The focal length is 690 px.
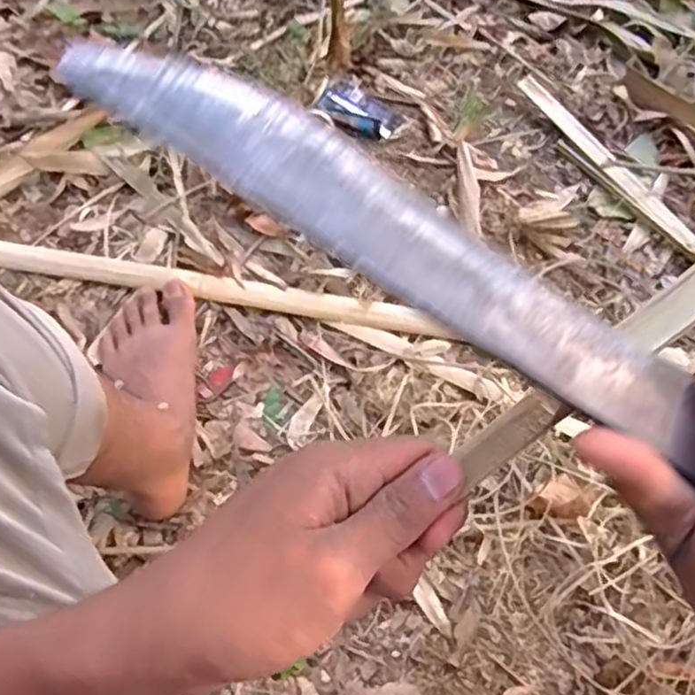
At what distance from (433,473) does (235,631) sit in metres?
0.085

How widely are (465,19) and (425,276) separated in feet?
3.078

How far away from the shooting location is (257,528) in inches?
8.75

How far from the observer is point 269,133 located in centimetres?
19.4

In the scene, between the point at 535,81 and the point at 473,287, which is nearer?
the point at 473,287

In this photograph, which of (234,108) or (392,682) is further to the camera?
(392,682)

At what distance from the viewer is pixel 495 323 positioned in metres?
0.205

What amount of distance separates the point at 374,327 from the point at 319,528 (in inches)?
21.64

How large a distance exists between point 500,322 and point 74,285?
2.215ft

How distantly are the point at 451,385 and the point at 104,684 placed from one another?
1.818ft

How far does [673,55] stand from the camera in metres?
0.964

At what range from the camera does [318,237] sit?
188 mm

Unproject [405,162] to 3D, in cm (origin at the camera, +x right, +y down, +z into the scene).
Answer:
(7.2, -22.6, 85.2)

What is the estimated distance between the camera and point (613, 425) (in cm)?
21.1

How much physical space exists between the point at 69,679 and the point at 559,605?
53.3cm

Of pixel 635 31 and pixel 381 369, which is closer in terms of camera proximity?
pixel 381 369

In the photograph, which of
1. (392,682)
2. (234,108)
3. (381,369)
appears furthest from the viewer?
(381,369)

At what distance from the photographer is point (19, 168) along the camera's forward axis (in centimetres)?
81.3

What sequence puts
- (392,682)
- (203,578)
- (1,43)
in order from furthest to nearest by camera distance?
1. (1,43)
2. (392,682)
3. (203,578)

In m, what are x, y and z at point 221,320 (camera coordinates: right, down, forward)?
(-0.137, -0.029, 0.764)

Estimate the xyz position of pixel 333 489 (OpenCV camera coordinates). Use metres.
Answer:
(-0.005, 0.048, 0.233)

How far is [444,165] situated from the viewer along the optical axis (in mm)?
847

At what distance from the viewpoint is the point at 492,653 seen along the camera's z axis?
0.624 m
